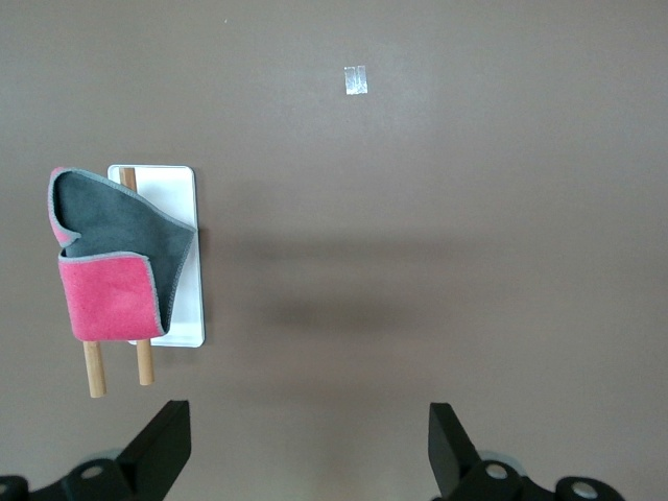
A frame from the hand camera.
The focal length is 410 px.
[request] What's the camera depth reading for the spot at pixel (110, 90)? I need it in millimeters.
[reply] 480 millimeters
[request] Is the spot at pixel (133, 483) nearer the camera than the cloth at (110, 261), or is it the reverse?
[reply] the spot at pixel (133, 483)
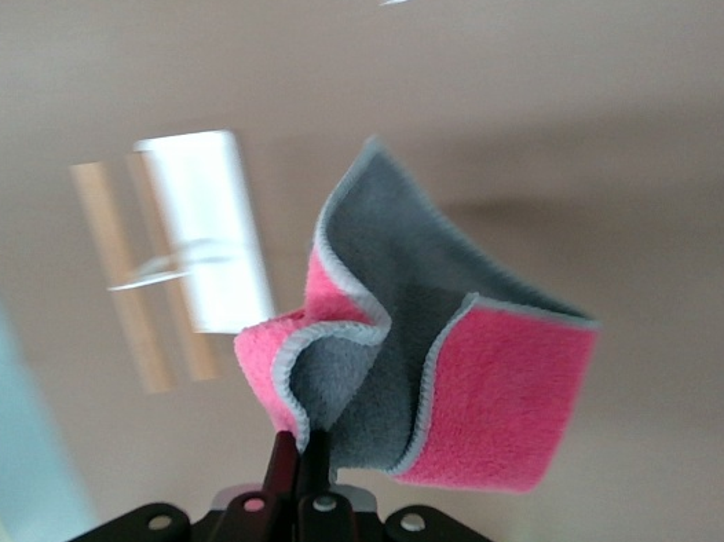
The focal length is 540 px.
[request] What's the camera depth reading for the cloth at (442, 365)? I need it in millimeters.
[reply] 197 millimeters
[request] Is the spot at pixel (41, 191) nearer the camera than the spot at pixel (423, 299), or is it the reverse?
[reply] the spot at pixel (423, 299)
